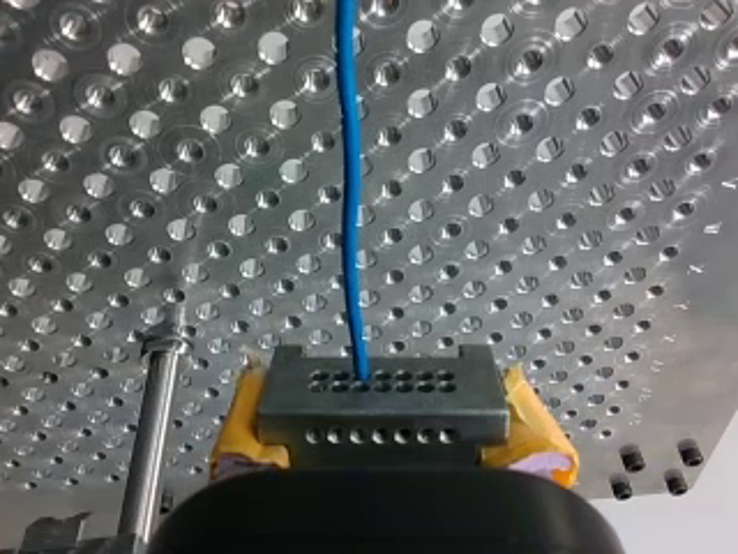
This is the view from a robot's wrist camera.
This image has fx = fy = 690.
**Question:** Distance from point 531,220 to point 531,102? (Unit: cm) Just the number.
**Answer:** 4.6

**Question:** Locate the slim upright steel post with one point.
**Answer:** 157,425

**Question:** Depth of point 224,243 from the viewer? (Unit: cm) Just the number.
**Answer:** 23.9

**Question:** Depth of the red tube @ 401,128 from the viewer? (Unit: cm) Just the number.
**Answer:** red tube not found

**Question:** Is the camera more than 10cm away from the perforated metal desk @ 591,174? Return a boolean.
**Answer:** true

